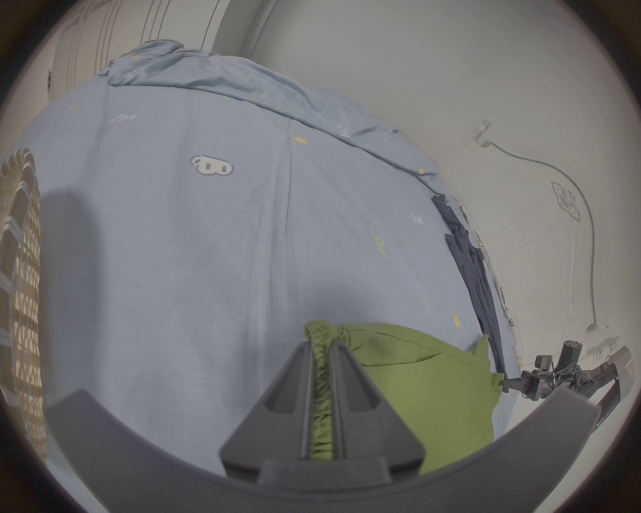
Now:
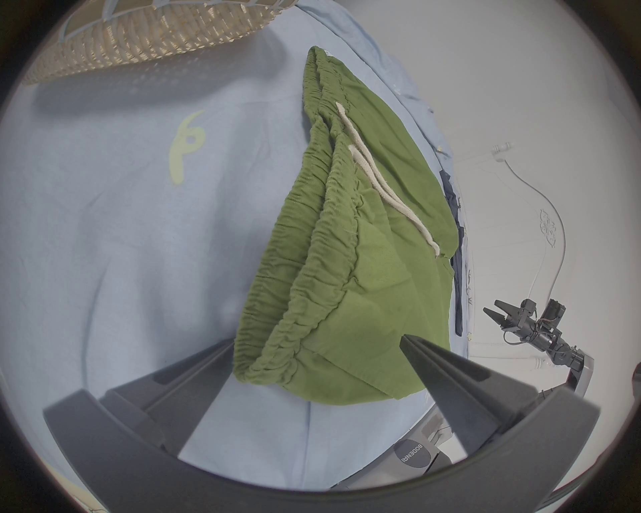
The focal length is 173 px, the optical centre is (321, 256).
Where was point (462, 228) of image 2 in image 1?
[478, 251]
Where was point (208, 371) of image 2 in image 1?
on the gripper
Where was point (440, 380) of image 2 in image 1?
on the gripper
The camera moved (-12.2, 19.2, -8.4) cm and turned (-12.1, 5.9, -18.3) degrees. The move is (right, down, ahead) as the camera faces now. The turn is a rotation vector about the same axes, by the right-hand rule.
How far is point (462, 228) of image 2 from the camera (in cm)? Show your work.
Match in image 1: (478, 251)
Lens distortion: too large to triangulate
Depth by eye ≈ 71.4 cm
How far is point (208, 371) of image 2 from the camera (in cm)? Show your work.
Match in image 1: it moves with the camera, so can't triangulate
Depth by eye ≈ 5.6 cm
